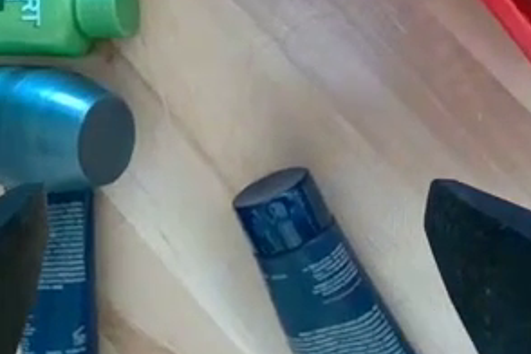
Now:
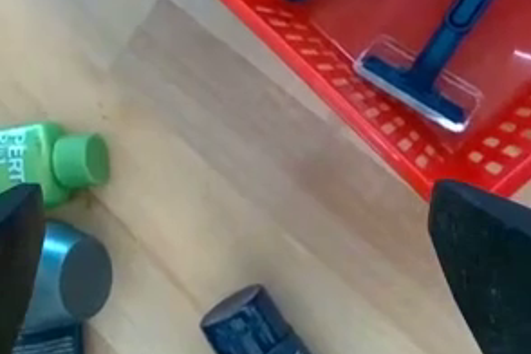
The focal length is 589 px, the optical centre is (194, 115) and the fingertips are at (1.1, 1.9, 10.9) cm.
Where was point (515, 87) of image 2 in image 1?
out of view
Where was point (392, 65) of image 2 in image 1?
out of view
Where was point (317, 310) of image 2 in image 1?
[363, 199]
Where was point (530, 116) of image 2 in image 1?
out of view
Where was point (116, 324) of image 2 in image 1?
[132, 193]
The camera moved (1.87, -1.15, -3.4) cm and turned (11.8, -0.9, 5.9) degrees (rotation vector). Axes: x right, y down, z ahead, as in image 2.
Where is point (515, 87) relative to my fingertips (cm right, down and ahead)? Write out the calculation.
Same point in image 1: out of view, so can't triangulate
Estimated depth: about 20.5 cm
Right of the camera = (x - centre x) * depth / focal length = (515 - 194) * 20.5 / 589 = 11.2 cm
Down from the camera = (y - centre y) * depth / focal length = (87 - 115) * 20.5 / 589 = -1.0 cm
From the fingertips = (right, down, depth) - fingertips = (11.2, -1.0, 20.5) - (1.1, 1.9, 10.9) = (10.1, -2.9, 9.6) cm
Between the fingers? no
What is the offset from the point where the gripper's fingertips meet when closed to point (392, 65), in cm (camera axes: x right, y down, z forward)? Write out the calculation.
Same point in image 1: out of view, so can't triangulate
Estimated depth: about 21.5 cm
Right of the camera = (x - centre x) * depth / focal length = (392 - 194) * 21.5 / 589 = 7.2 cm
Down from the camera = (y - centre y) * depth / focal length = (65 - 115) * 21.5 / 589 = -1.8 cm
From the fingertips = (right, down, depth) - fingertips = (7.2, -1.8, 21.5) - (1.1, 1.9, 10.9) = (6.1, -3.7, 10.6) cm
Between the fingers? no
